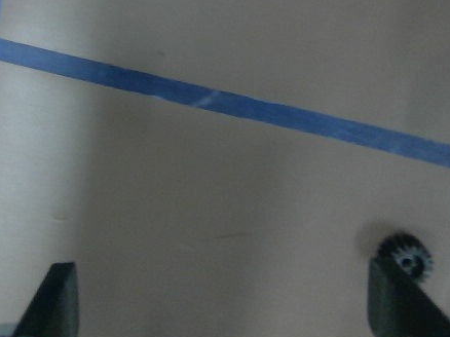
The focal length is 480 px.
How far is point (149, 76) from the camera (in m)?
0.203
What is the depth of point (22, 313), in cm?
23.1
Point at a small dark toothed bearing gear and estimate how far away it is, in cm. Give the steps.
Location: (402, 247)
Endpoints: (385, 238), (431, 271)
Size in pixels = sqrt((431 - 385)**2 + (271 - 238)**2) = 57 px
Real size ~ 2.5 cm
Depth = focal length * real size / size in pixels = 480 * 2.5 / 57 = 21.1 cm
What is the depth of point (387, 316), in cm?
13.2
